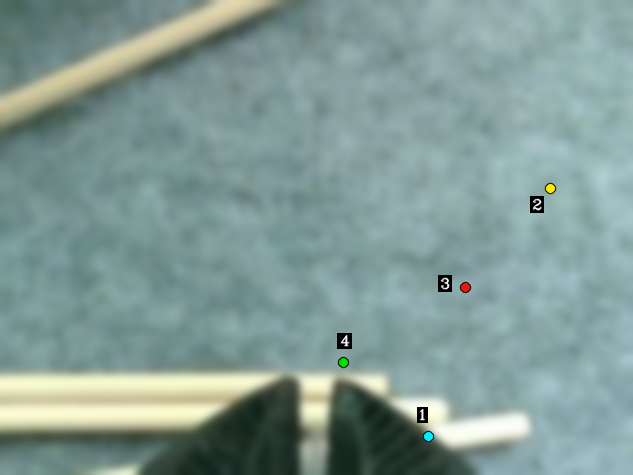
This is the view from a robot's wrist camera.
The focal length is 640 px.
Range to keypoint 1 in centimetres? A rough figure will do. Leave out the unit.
10
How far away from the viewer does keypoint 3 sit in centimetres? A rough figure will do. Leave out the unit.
14
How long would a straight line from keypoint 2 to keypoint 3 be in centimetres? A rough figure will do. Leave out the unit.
3
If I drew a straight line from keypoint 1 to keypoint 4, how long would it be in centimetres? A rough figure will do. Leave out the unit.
4
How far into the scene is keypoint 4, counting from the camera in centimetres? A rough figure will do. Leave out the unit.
14
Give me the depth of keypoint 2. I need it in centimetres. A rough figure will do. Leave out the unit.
15
